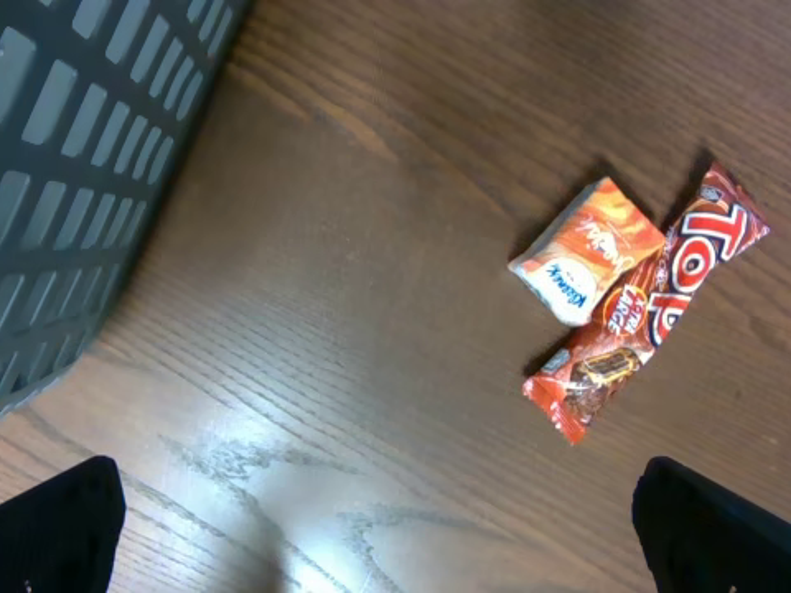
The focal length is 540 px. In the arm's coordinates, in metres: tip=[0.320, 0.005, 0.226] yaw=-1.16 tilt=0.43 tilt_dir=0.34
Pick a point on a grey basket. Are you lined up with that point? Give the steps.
Grey basket: at (27, 99)
Where the gripper would land: (361, 340)
Gap right in the image ≈ -0.097 m
Gap up in the image ≈ 0.087 m
Image right, in the arm's axes = (cos(yaw), sin(yaw)) = (cos(-1.16), sin(-1.16)) = (0.399, -0.917)
Image up, in the arm's axes = (-sin(yaw), cos(yaw)) = (0.917, 0.399)
Move = gap right × image right + gap up × image up = -0.097 × (0.399, -0.917) + 0.087 × (0.917, 0.399) = (0.041, 0.124) m
Target = tip + move = (0.320, 0.005) + (0.041, 0.124) = (0.361, 0.129) m
Distance to move = √(0.041² + 0.124²) = 0.131 m
Lined up (within 0.02 m)? 0.131 ≥ 0.02, so no
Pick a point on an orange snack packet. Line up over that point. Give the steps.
Orange snack packet: at (600, 238)
Where the gripper would land: (361, 340)
Gap right in the image ≈ 0.133 m
Gap up in the image ≈ 0.063 m
Image right, in the arm's axes = (cos(yaw), sin(yaw)) = (cos(-1.16), sin(-1.16)) = (0.399, -0.917)
Image up, in the arm's axes = (-sin(yaw), cos(yaw)) = (0.917, 0.399)
Move = gap right × image right + gap up × image up = 0.133 × (0.399, -0.917) + 0.063 × (0.917, 0.399) = (0.111, -0.097) m
Target = tip + move = (0.320, 0.005) + (0.111, -0.097) = (0.431, -0.092) m
Distance to move = √(0.111² + (-0.097)²) = 0.147 m
Lined up to begin with (within 0.02 m)? 0.147 ≥ 0.02, so no
